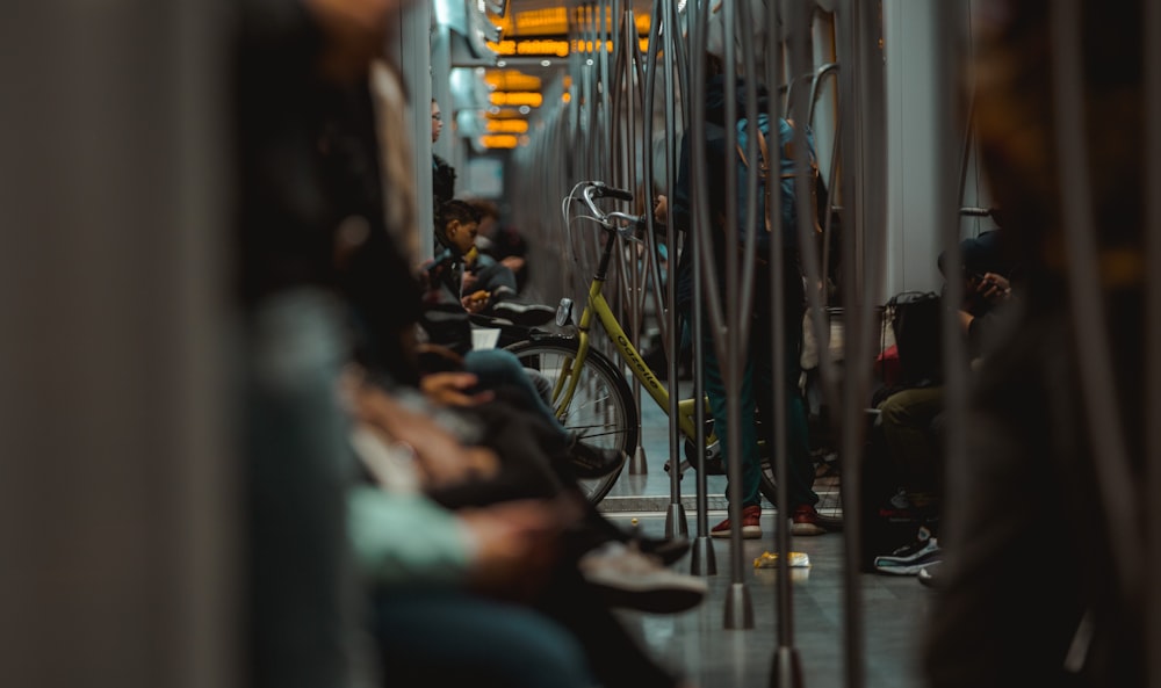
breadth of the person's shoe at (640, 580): 0.11 meters
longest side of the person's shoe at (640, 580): 0.26 meters
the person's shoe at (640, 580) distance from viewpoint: 4.53 meters
